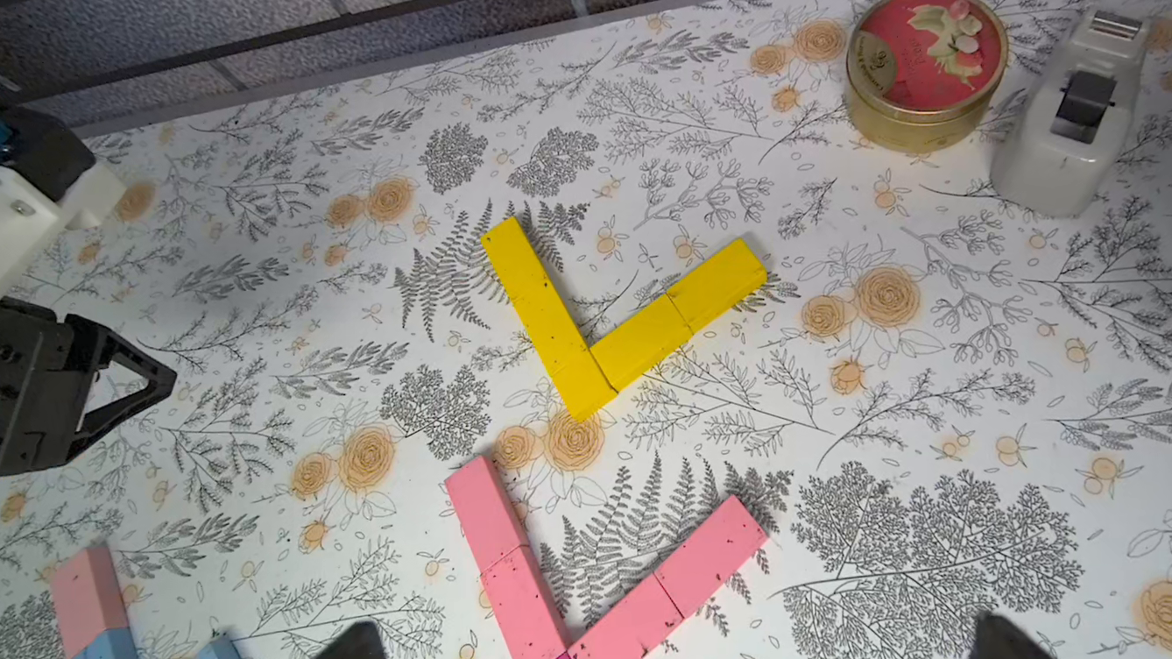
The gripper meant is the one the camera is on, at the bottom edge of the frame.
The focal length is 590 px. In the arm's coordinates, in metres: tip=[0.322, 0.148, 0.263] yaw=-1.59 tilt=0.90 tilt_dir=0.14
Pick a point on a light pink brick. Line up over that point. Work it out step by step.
Light pink brick: at (724, 543)
Going straight down, the gripper lands at: (766, 618)
Offset right in the picture ≈ -0.021 m
Offset up in the picture ≈ 0.035 m
Picture right, in the arm's axes = (cos(yaw), sin(yaw)) = (cos(-1.59), sin(-1.59)) = (-0.019, -1.000)
Picture up, in the arm's axes = (-sin(yaw), cos(yaw)) = (1.000, -0.019)
Move = offset right × picture right + offset up × picture up = -0.021 × (-0.019, -1.000) + 0.035 × (1.000, -0.019) = (0.035, 0.020) m
New position = tip + move = (0.322, 0.148) + (0.035, 0.020) = (0.357, 0.168) m
Distance to move = √(0.035² + 0.020²) = 0.040 m
Lined up already (within 0.02 m)? 0.040 ≥ 0.02, so no
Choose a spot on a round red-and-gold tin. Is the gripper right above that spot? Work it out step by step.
Round red-and-gold tin: at (928, 43)
Going straight down, the gripper lands at: (766, 618)
Offset right in the picture ≈ 0.128 m
Offset up in the picture ≈ 0.324 m
Picture right, in the arm's axes = (cos(yaw), sin(yaw)) = (cos(-1.59), sin(-1.59)) = (-0.019, -1.000)
Picture up, in the arm's axes = (-sin(yaw), cos(yaw)) = (1.000, -0.019)
Move = offset right × picture right + offset up × picture up = 0.128 × (-0.019, -1.000) + 0.324 × (1.000, -0.019) = (0.322, -0.134) m
New position = tip + move = (0.322, 0.148) + (0.322, -0.134) = (0.644, 0.014) m
Distance to move = √(0.322² + (-0.134)²) = 0.349 m
Lined up (within 0.02 m)? 0.349 ≥ 0.02, so no
